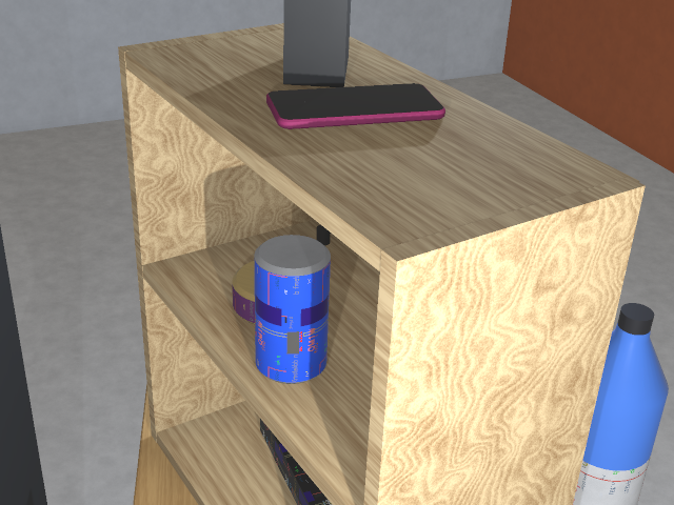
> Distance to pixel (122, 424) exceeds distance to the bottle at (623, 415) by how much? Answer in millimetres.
1691 mm.
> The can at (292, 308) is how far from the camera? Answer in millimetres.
784 mm.
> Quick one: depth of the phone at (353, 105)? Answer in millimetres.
756 mm.
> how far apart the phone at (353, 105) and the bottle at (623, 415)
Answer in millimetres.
385 mm.
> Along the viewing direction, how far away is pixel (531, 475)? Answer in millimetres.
759 mm.
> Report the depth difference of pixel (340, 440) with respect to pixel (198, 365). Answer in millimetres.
-339 mm.
